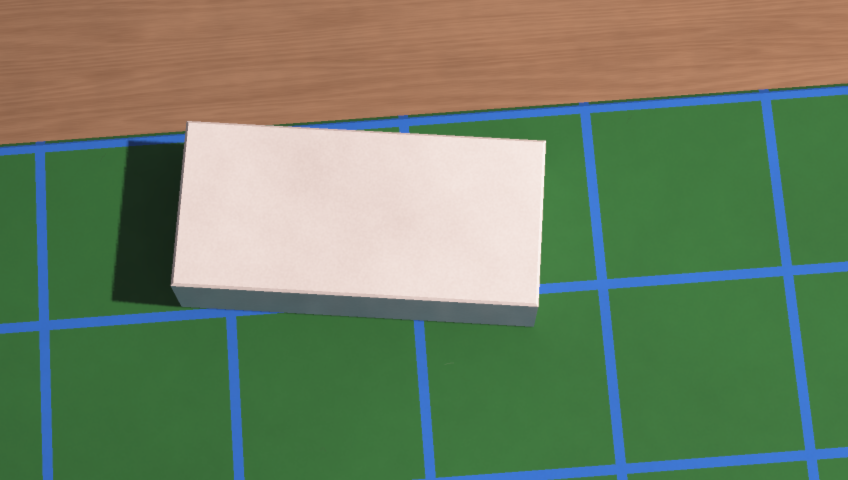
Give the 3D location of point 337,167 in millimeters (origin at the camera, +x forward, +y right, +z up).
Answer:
(586, -26, 22)

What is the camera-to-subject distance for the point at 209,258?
57.9cm

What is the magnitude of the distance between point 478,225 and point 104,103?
971mm

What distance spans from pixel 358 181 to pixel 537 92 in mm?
938

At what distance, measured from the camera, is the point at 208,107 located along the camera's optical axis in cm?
150.9

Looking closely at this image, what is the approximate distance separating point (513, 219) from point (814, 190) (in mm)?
100

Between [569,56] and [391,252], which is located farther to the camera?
[569,56]

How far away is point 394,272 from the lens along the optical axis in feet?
1.895

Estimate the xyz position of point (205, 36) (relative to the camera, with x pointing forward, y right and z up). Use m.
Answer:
(1.525, -0.169, 0.157)

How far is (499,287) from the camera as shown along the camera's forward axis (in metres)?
0.576

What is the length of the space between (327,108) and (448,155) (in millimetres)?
929

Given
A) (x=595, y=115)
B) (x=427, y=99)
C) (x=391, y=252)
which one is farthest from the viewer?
(x=427, y=99)

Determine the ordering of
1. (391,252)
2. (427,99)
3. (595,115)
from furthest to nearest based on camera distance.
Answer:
1. (427,99)
2. (595,115)
3. (391,252)

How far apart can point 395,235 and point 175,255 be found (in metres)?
0.065

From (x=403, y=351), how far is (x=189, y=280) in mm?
70

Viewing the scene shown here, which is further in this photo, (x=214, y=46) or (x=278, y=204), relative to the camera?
(x=214, y=46)

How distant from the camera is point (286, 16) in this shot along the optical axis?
152.9 cm

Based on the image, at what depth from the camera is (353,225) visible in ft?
1.907

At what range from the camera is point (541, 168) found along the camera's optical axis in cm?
58.6

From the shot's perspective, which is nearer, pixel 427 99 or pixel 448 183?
pixel 448 183

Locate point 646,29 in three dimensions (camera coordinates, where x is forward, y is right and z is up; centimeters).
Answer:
(152.5, 17.2, 16.3)

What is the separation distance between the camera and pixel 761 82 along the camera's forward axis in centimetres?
151.3

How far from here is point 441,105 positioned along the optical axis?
4.951 feet
